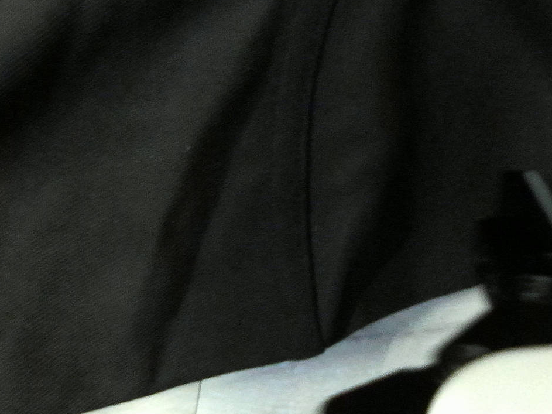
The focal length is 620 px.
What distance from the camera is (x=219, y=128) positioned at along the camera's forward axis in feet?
0.49

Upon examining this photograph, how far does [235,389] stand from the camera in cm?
19.6

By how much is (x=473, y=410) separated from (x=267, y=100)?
0.09m

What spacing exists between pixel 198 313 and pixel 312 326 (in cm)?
3.1

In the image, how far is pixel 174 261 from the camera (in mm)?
165

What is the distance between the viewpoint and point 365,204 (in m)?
0.15

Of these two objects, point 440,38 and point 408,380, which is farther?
point 440,38

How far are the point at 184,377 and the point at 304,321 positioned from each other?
3.9 cm

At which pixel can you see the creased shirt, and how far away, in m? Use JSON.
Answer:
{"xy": [92, 129], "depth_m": 0.150}

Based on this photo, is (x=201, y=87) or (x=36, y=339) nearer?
(x=201, y=87)

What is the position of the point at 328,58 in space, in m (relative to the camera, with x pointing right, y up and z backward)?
(0.012, 0.034, -0.141)

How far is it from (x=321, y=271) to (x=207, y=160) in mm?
41

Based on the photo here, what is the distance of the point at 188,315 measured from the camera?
17.2 centimetres

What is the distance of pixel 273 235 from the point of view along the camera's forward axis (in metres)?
0.16

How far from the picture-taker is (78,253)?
16.3 centimetres

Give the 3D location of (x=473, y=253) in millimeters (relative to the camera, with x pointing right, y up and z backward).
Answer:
(55, -13, -166)

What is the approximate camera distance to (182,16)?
0.457ft
